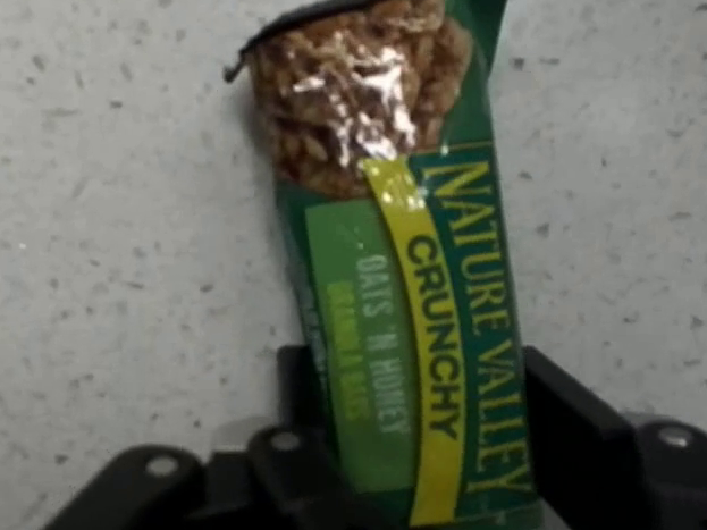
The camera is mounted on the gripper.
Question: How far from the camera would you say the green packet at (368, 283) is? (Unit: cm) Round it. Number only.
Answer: 14

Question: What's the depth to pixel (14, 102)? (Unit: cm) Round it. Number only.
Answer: 17

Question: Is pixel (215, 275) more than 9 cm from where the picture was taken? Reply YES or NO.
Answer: YES

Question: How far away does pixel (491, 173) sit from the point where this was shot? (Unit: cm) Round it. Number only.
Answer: 15

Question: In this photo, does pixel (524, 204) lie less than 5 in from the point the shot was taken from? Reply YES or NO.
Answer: NO

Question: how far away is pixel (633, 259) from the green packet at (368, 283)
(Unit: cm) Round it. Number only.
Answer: 6

